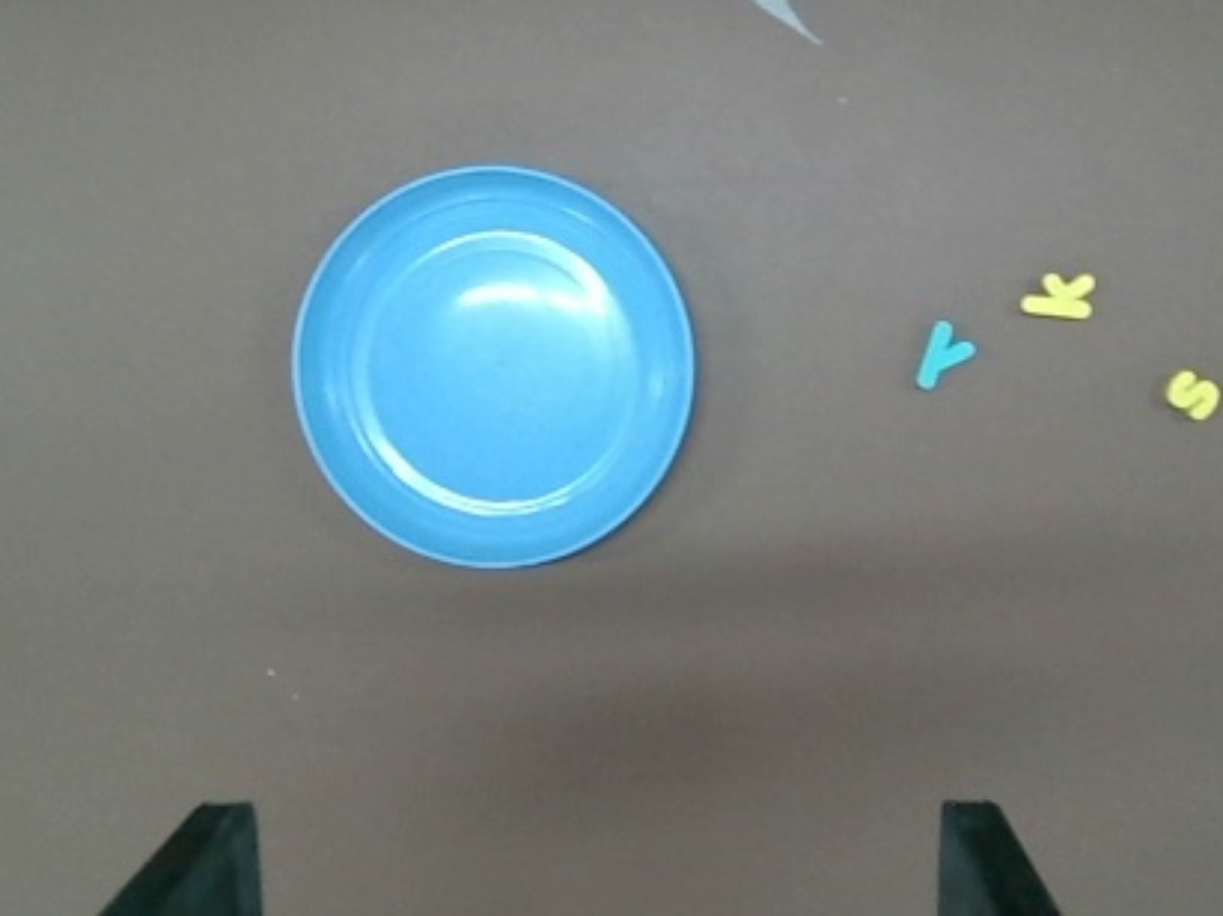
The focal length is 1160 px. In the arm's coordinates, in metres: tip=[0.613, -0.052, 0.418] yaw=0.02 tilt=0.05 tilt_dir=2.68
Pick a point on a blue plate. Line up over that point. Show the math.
Blue plate: at (498, 367)
Where the gripper would land: (695, 458)
Gap right in the image ≈ -0.098 m
Gap up in the image ≈ 0.049 m
Image right, in the arm's axes = (cos(yaw), sin(yaw)) = (cos(0.02), sin(0.02)) = (1.000, 0.020)
Image up, in the arm's axes = (-sin(yaw), cos(yaw)) = (-0.020, 1.000)
Move = gap right × image right + gap up × image up = -0.098 × (1.000, 0.020) + 0.049 × (-0.020, 1.000) = (-0.099, 0.047) m
New position = tip + move = (0.613, -0.052) + (-0.099, 0.047) = (0.514, -0.005) m
Length of the move = √((-0.099)² + 0.047²) = 0.110 m
Lined up before the move (within 0.02 m)? 0.110 ≥ 0.02, so no
